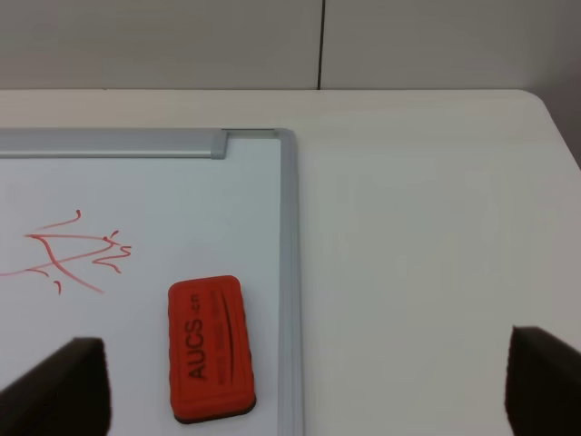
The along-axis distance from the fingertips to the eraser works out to 0.219 metres.
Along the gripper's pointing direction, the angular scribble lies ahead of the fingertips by 0.322 metres.
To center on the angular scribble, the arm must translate left.
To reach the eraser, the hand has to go left.
